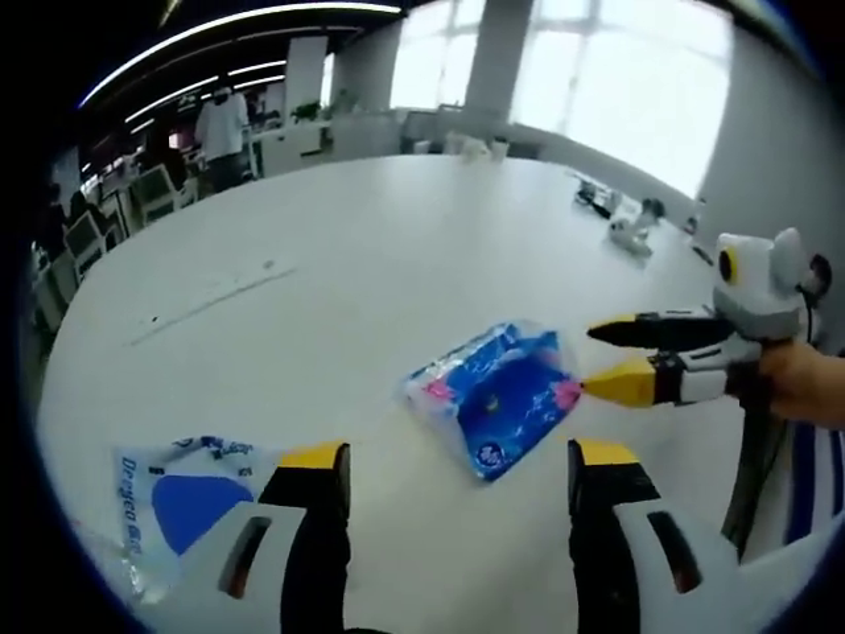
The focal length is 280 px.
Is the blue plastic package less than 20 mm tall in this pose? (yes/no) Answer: no
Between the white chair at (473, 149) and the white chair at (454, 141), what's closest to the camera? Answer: The closer one is the white chair at (473, 149).
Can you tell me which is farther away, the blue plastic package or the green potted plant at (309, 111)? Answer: The green potted plant, I'd say.
